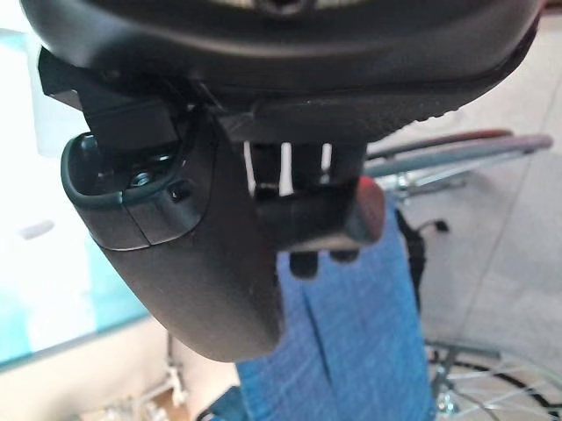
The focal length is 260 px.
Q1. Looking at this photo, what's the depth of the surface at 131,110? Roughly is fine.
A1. About 5 cm.

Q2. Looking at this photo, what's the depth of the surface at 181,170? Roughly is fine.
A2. About 5 cm.

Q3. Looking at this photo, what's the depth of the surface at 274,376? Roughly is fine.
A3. About 24 cm.

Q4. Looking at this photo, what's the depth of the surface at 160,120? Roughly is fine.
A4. About 5 cm.

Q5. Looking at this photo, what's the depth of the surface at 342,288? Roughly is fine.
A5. About 33 cm.

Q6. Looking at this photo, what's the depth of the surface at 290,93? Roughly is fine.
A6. About 5 cm.

